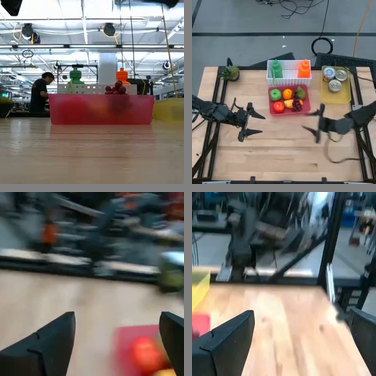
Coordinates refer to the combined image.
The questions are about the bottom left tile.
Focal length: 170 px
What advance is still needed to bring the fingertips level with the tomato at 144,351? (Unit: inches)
6.5
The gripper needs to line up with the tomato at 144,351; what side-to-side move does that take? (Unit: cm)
7.3 to the right
